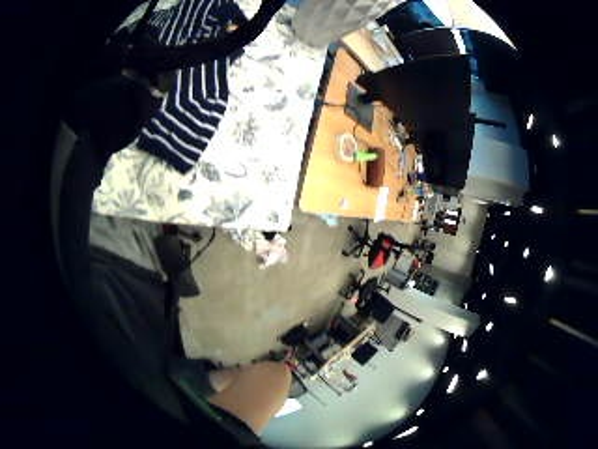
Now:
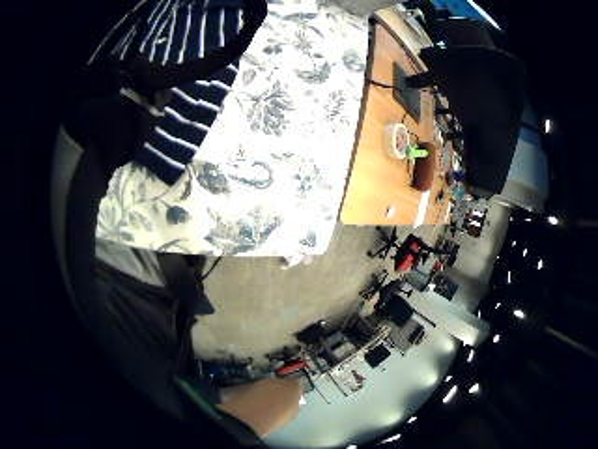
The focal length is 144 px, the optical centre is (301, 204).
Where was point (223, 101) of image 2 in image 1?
[218, 125]
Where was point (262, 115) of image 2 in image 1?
[241, 134]
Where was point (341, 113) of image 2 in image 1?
[293, 131]
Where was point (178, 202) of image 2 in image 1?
[187, 187]
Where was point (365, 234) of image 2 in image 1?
[338, 235]
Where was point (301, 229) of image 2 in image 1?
[267, 208]
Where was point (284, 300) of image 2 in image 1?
[265, 300]
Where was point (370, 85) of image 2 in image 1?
[323, 106]
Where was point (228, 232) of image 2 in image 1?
[219, 208]
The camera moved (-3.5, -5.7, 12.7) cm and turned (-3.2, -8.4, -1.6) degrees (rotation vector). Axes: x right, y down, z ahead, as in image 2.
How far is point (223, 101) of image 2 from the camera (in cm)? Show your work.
In image 1: (218, 125)
Lens distortion: too large to triangulate
Depth ≈ 15.0 cm
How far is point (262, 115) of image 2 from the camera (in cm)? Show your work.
In image 1: (241, 134)
Lens distortion: too large to triangulate
Depth ≈ 17.9 cm
